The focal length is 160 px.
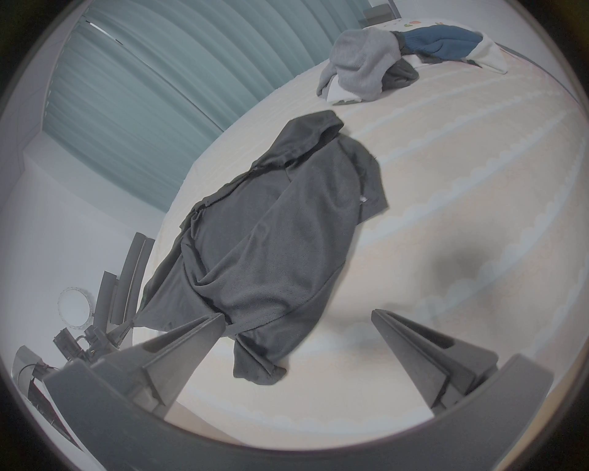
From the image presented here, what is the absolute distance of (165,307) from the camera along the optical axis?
0.286 meters

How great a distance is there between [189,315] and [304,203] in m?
0.257

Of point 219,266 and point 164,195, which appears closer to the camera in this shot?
point 219,266

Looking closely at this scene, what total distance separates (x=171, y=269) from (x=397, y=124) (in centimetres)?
55.3

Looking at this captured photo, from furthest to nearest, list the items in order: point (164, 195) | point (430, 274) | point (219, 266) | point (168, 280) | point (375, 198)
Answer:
1. point (164, 195)
2. point (168, 280)
3. point (219, 266)
4. point (375, 198)
5. point (430, 274)

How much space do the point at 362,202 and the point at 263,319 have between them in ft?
0.497

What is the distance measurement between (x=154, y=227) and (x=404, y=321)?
2.740 meters

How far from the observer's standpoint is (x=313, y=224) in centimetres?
15.5

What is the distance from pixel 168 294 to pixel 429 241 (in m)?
0.476

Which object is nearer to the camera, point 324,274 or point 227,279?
point 324,274

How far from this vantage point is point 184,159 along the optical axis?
1.407 metres

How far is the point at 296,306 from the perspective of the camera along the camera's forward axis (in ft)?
0.451

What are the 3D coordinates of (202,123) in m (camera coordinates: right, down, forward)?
(-0.844, -1.028, 1.139)

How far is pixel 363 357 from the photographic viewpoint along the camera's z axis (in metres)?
0.096

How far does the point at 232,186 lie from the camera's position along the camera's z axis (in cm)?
31.3

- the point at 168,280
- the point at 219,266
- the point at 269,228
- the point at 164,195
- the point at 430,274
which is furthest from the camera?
the point at 164,195

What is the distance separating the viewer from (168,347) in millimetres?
45

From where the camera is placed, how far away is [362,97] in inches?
8.47

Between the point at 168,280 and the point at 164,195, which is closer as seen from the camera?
the point at 168,280

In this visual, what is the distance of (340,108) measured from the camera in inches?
10.13

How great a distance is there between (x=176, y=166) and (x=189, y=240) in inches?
68.21

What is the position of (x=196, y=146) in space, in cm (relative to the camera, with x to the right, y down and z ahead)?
(-98.6, -90.0, 131.7)

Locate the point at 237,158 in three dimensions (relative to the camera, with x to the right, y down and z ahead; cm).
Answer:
(-17.1, -23.2, 43.6)
